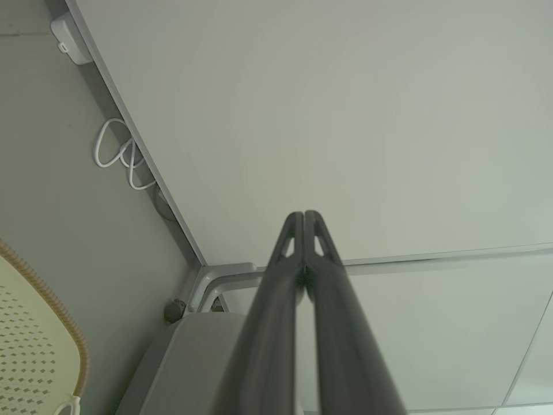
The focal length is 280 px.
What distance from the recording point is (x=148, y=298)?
817 millimetres

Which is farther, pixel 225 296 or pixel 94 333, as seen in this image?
pixel 225 296

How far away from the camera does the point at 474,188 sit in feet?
2.22

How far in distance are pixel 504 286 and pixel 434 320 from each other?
28.2 centimetres

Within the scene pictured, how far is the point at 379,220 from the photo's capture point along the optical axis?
784 millimetres

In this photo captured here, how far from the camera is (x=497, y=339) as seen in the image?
103.7cm

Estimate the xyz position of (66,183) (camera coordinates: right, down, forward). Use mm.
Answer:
(-428, -51, 619)

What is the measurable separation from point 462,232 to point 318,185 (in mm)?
458

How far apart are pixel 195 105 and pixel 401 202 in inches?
22.56

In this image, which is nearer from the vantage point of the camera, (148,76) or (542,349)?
(148,76)

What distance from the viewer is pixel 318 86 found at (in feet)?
1.94

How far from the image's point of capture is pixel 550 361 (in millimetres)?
1038

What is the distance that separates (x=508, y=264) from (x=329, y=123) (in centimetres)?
73.8

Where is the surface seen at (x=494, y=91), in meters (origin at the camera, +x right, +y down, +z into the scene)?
(0.469, -0.250, 0.536)

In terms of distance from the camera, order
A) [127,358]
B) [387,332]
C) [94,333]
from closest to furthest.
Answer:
1. [94,333]
2. [127,358]
3. [387,332]

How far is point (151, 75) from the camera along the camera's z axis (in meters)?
0.63

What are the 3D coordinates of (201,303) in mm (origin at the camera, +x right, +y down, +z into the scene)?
(-244, 317, 975)

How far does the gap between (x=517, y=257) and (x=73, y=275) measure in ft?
3.80

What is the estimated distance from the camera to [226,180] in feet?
2.53

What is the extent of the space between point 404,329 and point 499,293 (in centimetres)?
37.5

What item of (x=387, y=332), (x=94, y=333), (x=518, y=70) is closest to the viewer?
(x=518, y=70)

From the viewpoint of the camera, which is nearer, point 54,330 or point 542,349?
point 54,330

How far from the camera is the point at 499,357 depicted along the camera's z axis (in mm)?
1109
